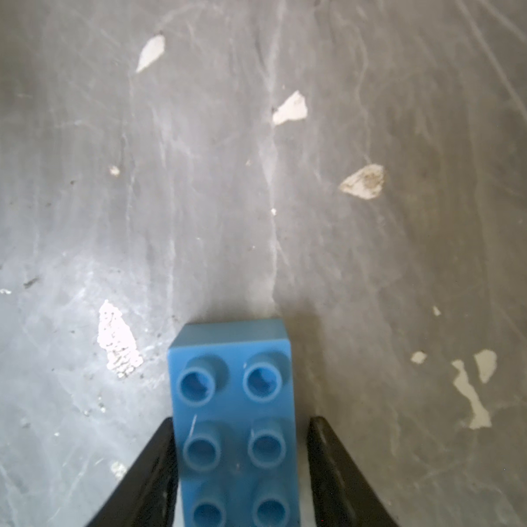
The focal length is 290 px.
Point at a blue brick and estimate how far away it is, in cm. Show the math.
Position in the image: (227, 361)
Endpoints: (174, 430), (294, 422)
Size in the image = √((294 - 174)² + (430 - 422)²) = 120 px
Physical size ≈ 3.1 cm
Depth = focal length · physical size / size in the image = 290 · 3.1 / 120 = 7.5 cm
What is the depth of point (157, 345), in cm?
9.6
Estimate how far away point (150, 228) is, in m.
0.092
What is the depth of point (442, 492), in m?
0.100
